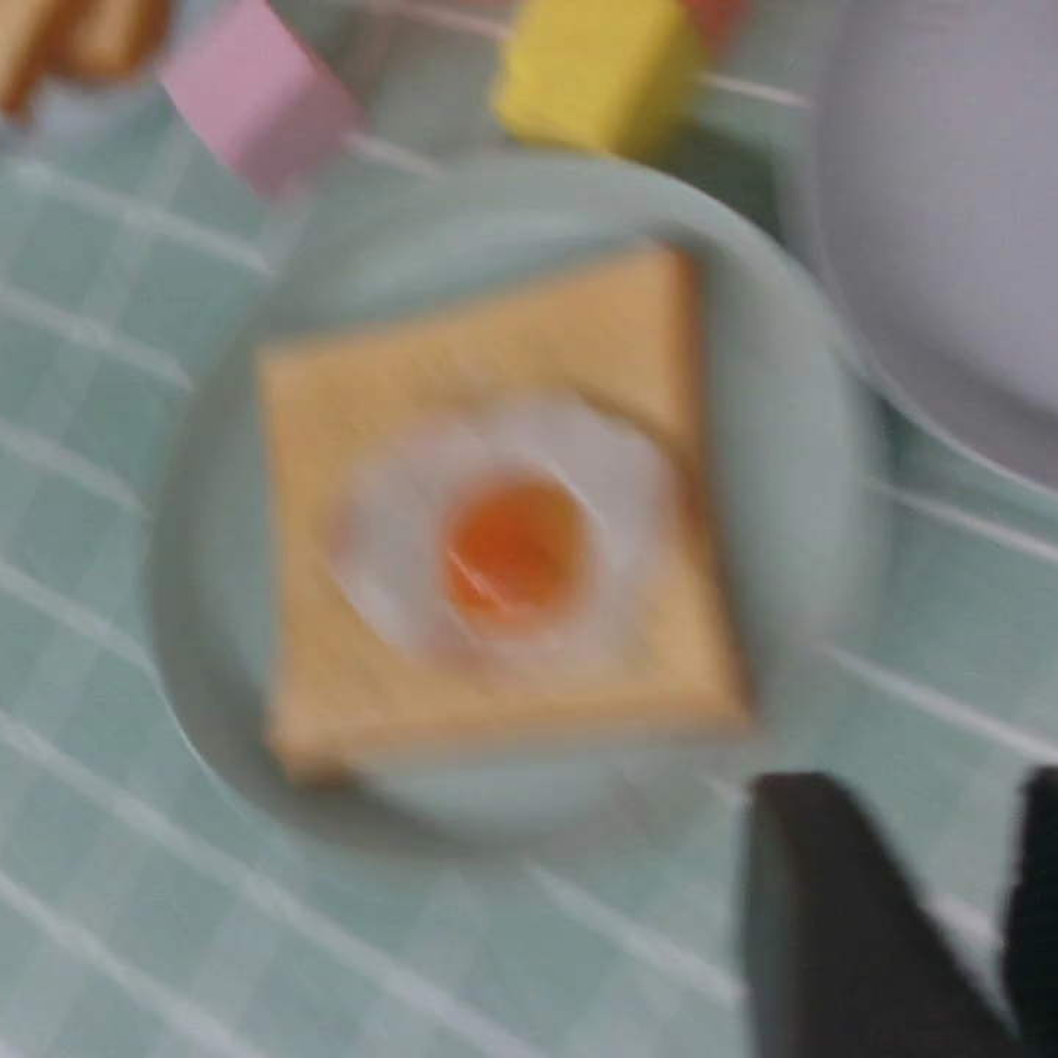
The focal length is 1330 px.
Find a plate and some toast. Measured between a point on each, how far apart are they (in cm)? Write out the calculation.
Plate: at (523, 215), depth: about 33.1 cm
Toast: at (589, 335), depth: about 31.1 cm
Gap in the image plane: about 3.6 cm
Depth gap = 33.1 - 31.1 = 2.0 cm
Distance = sqrt(gap in the image plane^2 + depth gap^2) = sqrt(3.6^2 + 2.0^2) = 4.1 cm
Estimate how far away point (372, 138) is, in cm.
37.6
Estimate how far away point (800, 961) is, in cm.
8.9
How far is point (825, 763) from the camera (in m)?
0.304
